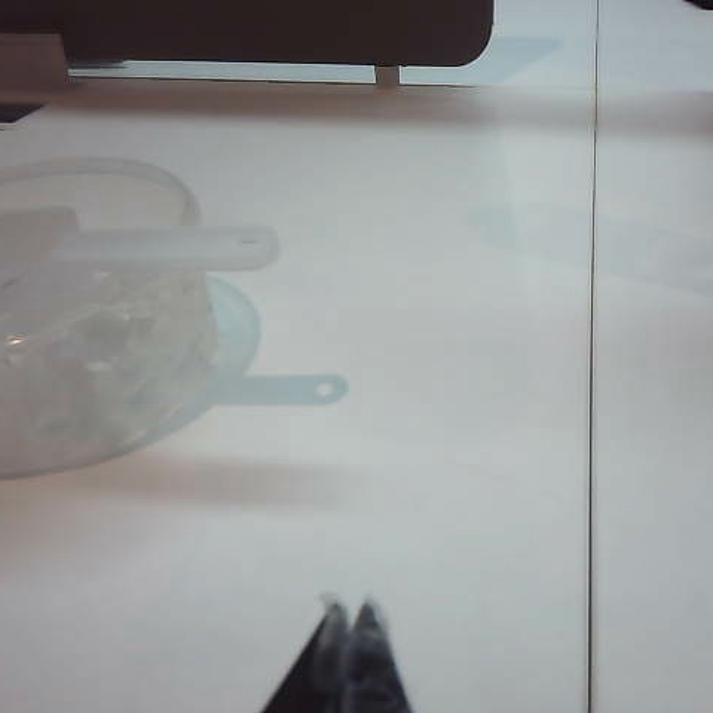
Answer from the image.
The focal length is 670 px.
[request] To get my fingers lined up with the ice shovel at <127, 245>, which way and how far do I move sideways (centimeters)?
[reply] Left by 11.4 centimeters.
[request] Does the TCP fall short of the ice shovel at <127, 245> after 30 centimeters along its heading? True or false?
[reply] False.
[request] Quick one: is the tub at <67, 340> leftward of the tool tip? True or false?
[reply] True.
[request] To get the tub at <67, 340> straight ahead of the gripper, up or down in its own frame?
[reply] Down.
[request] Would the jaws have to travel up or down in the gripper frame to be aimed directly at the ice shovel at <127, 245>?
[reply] Down.
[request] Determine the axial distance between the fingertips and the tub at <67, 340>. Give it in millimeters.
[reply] 156 millimeters.
